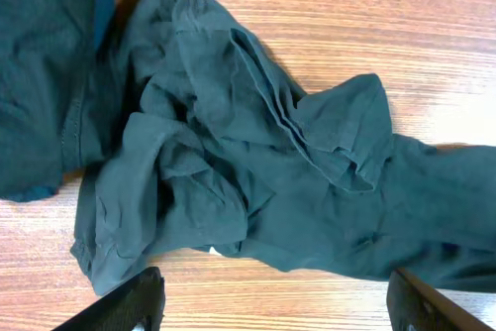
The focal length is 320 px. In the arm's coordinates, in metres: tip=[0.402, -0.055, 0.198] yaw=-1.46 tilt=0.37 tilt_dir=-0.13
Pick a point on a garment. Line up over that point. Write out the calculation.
Garment: pixel (263, 171)
Where the gripper would land: (257, 185)
Gap right in the picture ≈ 0.005 m
Gap up in the picture ≈ 0.012 m
Picture right, in the arm's axes = (cos(yaw), sin(yaw)) = (cos(-1.46), sin(-1.46)) = (0.111, -0.994)
Picture up, in the arm's axes = (-sin(yaw), cos(yaw)) = (0.994, 0.111)
Move = gap right * picture right + gap up * picture up = 0.005 * (0.111, -0.994) + 0.012 * (0.994, 0.111) = (0.012, -0.004) m
New position = tip + move = (0.402, -0.055) + (0.012, -0.004) = (0.414, -0.059) m
Distance to move = sqrt(0.012^2 + (-0.004)^2) = 0.013 m
Lined up to begin with (within 0.02 m)? 0.013 < 0.02, so yes
